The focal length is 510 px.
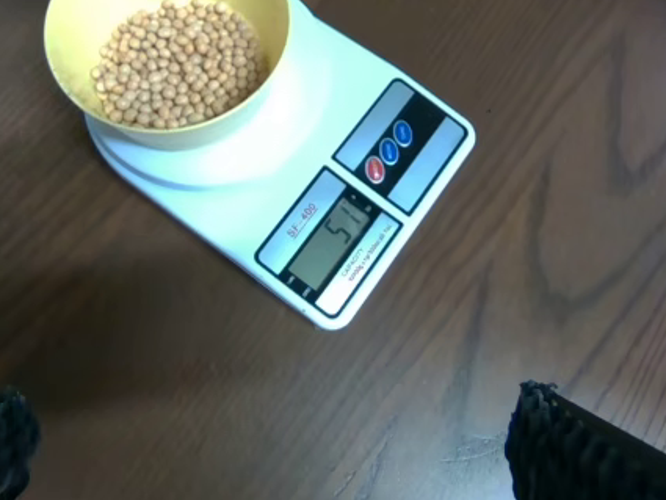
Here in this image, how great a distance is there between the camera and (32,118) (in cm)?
29.7

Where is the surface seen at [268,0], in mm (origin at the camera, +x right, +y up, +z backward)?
(-33, 127, -254)

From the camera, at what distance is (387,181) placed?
0.963 ft

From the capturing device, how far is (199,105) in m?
0.257

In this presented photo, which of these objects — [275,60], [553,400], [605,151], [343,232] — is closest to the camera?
[553,400]

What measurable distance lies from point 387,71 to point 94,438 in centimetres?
26.3

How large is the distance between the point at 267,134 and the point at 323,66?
0.187 ft

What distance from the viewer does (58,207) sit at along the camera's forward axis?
28.4 centimetres

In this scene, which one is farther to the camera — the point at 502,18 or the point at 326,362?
the point at 502,18

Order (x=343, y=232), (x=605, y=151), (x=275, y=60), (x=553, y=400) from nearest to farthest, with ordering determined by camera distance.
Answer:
(x=553, y=400), (x=275, y=60), (x=343, y=232), (x=605, y=151)

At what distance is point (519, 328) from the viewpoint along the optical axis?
29.5 cm

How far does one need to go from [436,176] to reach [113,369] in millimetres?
209

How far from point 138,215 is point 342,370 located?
0.479 feet

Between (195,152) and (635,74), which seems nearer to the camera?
(195,152)

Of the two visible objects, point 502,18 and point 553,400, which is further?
point 502,18

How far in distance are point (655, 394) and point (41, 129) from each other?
385 mm

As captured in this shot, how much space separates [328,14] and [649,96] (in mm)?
215

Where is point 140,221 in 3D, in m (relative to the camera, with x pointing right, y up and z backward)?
(-0.113, 0.016, -0.287)

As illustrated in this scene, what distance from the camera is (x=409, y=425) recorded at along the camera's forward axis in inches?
10.76

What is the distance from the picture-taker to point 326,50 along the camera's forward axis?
302 millimetres

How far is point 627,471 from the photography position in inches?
2.92

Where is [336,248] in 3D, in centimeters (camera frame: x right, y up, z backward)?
(0.1, 0.1, -27.9)

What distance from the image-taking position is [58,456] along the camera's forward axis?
248 millimetres
